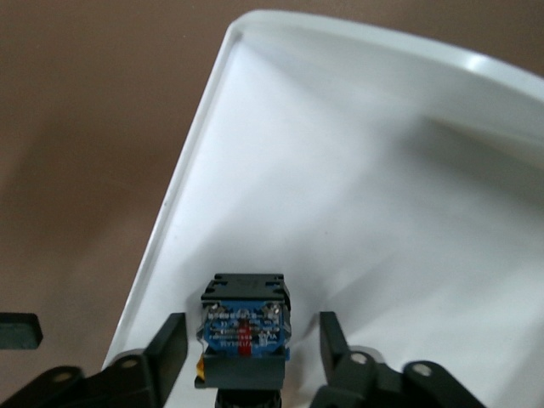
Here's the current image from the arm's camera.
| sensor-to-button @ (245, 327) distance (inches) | 5.0 |
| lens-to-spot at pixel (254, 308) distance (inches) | 5.0 |
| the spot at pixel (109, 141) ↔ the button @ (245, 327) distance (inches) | 11.5 |
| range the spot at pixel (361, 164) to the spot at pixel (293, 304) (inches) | 2.7 |
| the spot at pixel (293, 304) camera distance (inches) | 5.9 |
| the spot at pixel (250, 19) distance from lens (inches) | 4.6 |
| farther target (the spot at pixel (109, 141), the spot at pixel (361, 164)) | spot at pixel (109, 141) |
